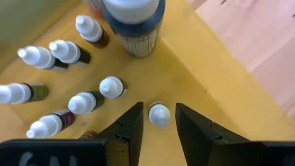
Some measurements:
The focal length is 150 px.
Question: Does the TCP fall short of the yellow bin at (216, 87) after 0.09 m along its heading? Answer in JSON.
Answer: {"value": false}

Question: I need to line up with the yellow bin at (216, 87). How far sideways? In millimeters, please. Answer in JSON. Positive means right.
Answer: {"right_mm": 60}

